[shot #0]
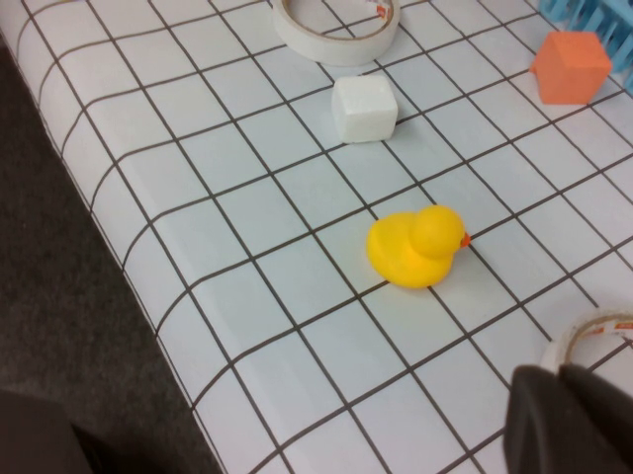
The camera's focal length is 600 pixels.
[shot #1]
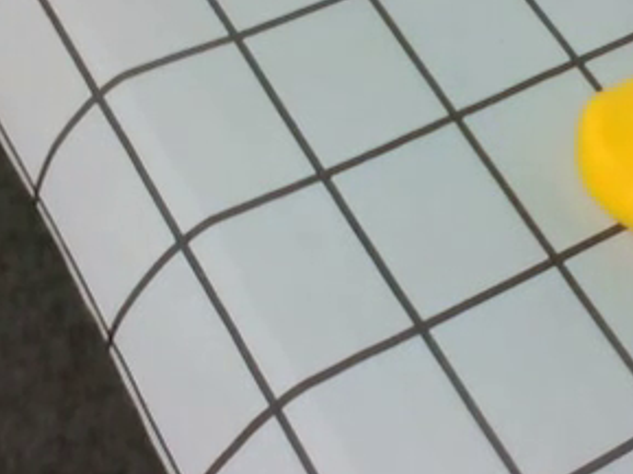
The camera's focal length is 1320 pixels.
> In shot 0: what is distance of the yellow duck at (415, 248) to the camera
about 32.7 cm
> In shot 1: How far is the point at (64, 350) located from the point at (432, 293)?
about 79.5 cm
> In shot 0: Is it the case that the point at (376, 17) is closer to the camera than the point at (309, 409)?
no
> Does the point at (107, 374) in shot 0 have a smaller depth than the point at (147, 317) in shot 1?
no
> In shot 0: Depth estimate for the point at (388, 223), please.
about 34.3 cm
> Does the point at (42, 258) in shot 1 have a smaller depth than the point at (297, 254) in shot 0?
no
